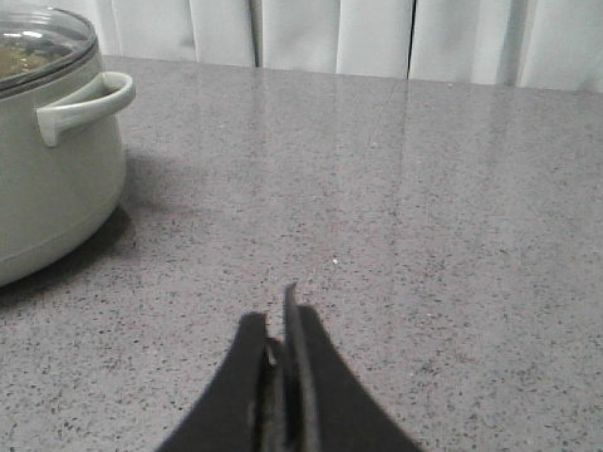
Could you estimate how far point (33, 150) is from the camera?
357 millimeters
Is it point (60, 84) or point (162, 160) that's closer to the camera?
point (60, 84)
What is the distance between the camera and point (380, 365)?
353 millimeters
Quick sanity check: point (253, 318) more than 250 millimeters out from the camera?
nope
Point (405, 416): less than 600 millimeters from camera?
yep
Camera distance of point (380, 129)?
628 millimeters
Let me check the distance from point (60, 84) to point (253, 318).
302 millimeters
